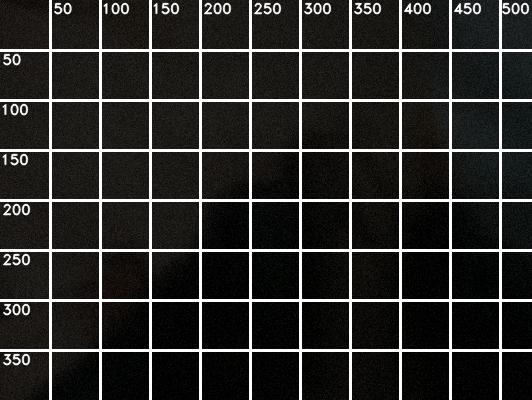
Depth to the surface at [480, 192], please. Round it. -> Around 4 in.
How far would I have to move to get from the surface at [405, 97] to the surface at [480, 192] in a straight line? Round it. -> Estimated: 1 in.
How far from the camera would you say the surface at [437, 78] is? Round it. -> Approximately 4 in.
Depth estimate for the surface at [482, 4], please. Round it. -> Maybe 5 in.
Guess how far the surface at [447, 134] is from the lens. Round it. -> The surface at [447, 134] sits about 4 in away.
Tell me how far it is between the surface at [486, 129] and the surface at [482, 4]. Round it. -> Just about 1 in.
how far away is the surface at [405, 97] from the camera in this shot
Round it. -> I'd say 4 in.
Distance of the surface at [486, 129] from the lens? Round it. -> I'd estimate 5 in.
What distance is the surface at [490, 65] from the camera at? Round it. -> The camera is 5 in from the surface at [490, 65].
